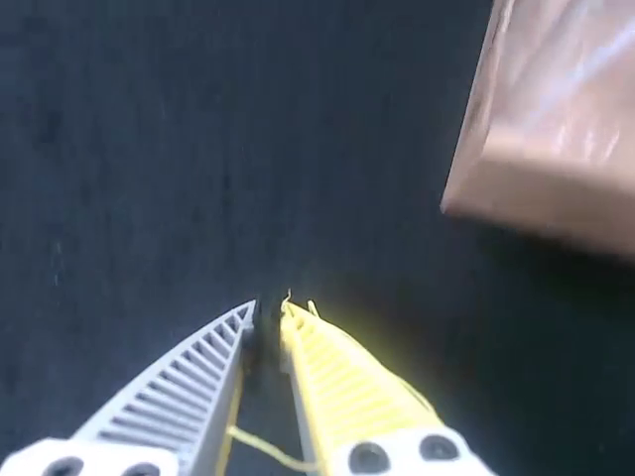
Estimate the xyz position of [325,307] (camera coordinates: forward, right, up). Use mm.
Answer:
(167, 8, -28)

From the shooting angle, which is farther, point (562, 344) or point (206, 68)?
point (206, 68)

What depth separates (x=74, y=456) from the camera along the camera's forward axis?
0.228ft

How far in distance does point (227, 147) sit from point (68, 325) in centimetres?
9.2

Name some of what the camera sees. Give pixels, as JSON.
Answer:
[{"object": "cardboard box", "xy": [556, 129]}]

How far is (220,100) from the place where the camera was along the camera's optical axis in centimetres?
19.5

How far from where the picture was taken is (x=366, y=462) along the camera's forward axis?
2.95 inches

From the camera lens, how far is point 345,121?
189 millimetres

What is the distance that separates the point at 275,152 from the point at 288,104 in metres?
0.023

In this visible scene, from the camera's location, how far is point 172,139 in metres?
0.191

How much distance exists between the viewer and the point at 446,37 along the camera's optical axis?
198mm

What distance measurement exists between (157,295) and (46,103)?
104 millimetres

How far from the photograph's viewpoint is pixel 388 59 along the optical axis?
197 millimetres

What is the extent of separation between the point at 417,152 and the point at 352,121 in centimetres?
3.0

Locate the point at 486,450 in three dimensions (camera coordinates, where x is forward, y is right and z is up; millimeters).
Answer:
(150, 60, -72)

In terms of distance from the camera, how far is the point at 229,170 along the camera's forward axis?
0.608 ft

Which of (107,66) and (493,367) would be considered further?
(107,66)
